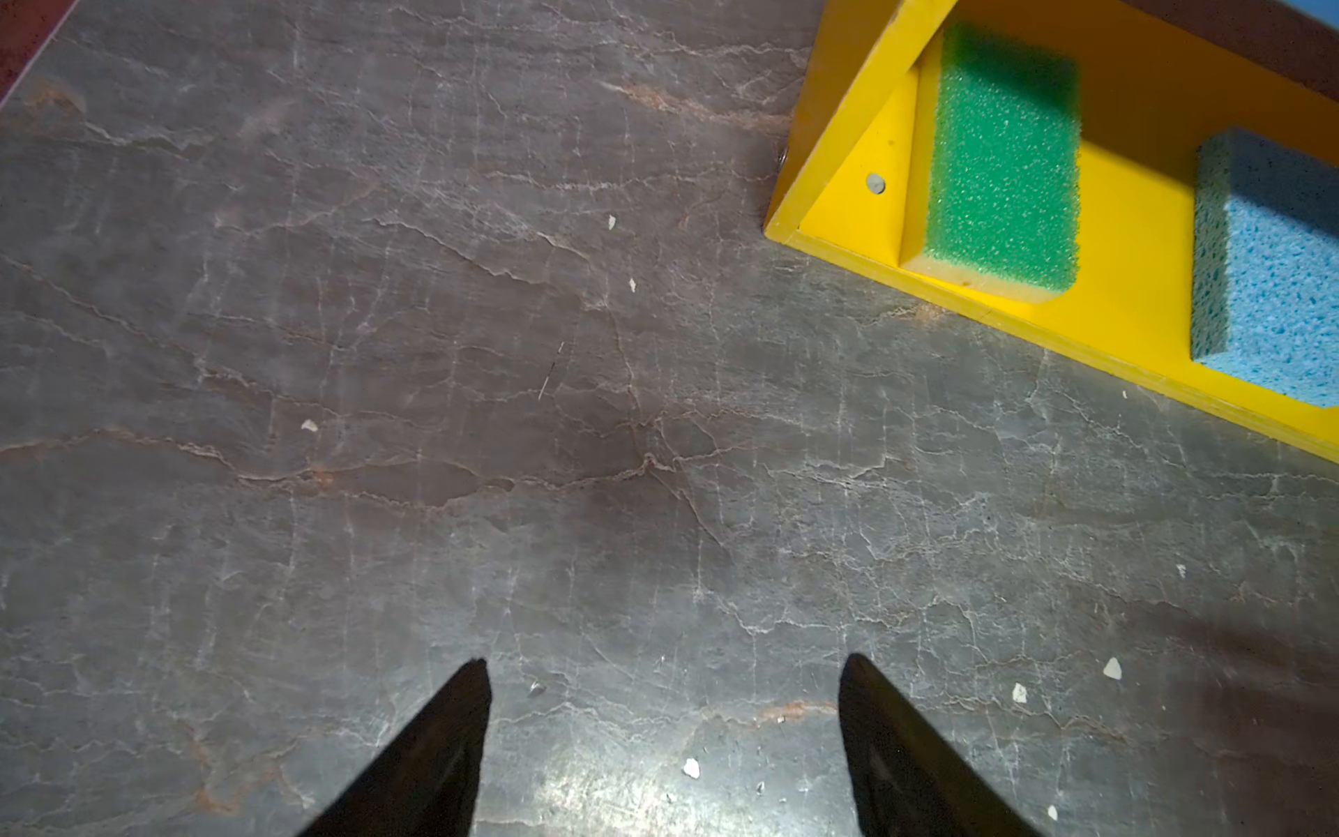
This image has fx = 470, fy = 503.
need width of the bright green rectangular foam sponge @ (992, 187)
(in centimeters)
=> 7.1 centimeters
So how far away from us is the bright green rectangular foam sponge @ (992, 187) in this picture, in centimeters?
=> 20.3 centimeters
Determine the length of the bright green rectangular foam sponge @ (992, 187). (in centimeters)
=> 11.3 centimeters
